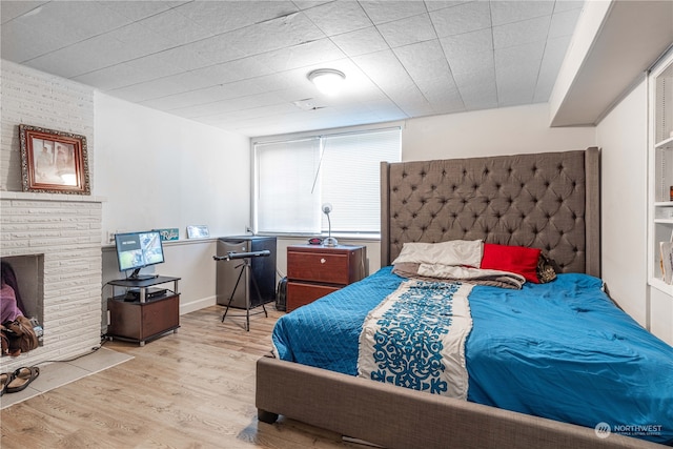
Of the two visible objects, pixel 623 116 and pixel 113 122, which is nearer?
pixel 623 116

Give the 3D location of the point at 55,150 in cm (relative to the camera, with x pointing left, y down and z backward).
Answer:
(225, -59, -279)

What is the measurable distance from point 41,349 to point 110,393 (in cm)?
91

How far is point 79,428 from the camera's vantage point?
1.89m

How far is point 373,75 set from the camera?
2.75 metres

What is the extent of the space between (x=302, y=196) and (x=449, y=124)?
2.02 metres

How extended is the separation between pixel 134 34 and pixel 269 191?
2850mm

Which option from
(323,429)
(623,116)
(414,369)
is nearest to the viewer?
(414,369)

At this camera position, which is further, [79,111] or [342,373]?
[79,111]

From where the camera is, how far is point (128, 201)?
3.44 m

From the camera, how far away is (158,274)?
11.9 ft

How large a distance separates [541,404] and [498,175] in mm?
2322

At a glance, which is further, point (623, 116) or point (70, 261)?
point (70, 261)

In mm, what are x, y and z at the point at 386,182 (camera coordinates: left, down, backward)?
(-535, -451, -3738)

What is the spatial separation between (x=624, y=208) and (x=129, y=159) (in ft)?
13.6

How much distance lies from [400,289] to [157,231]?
2543mm

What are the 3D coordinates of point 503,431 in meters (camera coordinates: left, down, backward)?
(-0.66, 0.82, -1.38)

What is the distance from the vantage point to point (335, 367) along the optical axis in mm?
1788

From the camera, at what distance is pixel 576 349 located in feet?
4.62

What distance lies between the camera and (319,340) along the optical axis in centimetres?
184

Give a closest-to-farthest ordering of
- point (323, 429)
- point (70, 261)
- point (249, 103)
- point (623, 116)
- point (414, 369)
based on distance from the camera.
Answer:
point (414, 369) → point (323, 429) → point (623, 116) → point (70, 261) → point (249, 103)

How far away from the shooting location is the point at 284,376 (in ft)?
6.03

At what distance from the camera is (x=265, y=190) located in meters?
4.92
